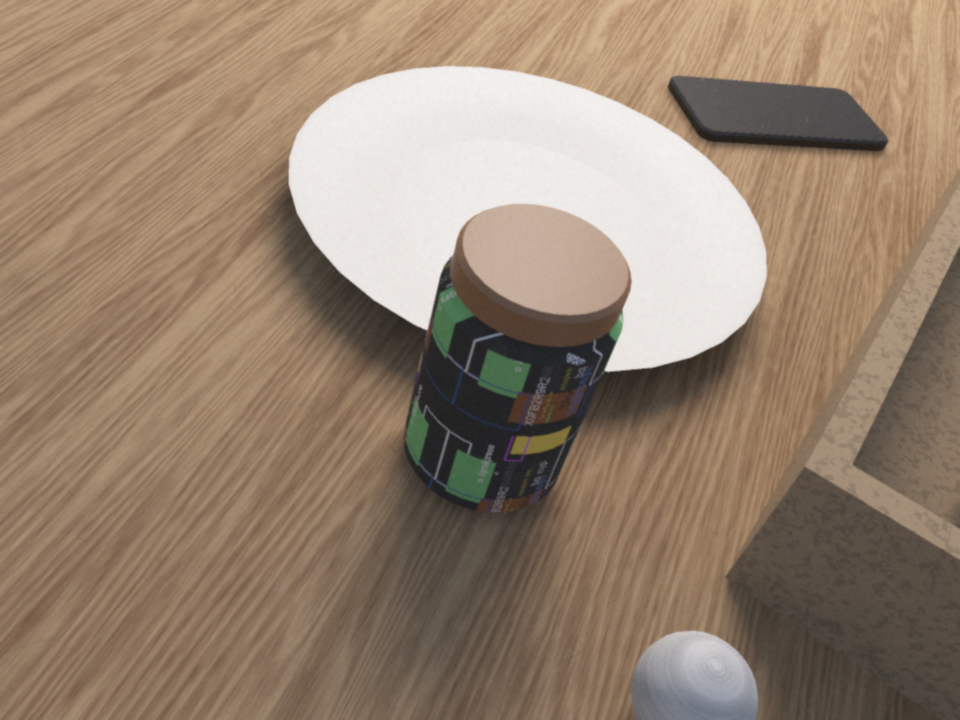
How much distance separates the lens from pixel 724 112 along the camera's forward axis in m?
0.662

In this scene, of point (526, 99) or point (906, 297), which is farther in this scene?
point (526, 99)

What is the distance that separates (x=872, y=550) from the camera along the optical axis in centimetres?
34.3

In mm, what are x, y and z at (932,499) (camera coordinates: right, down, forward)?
(212, 65, 445)

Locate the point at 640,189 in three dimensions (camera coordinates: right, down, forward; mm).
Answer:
(97, -103, 574)

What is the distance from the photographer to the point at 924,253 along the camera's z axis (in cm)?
45.8

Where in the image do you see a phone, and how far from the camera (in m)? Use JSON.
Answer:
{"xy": [775, 114], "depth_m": 0.675}

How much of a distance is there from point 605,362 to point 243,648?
162 millimetres

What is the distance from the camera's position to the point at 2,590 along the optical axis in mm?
325

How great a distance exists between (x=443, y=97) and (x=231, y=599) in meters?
0.354

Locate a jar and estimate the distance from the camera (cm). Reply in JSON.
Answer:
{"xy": [513, 354], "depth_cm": 32.3}

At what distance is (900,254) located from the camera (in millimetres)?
596

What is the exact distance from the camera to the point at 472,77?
60.1 centimetres

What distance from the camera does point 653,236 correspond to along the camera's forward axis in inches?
21.50

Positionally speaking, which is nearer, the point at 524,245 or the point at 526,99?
the point at 524,245

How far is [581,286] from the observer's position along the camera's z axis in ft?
1.069

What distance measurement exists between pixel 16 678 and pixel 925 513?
12.28 inches

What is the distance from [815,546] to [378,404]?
7.42 inches
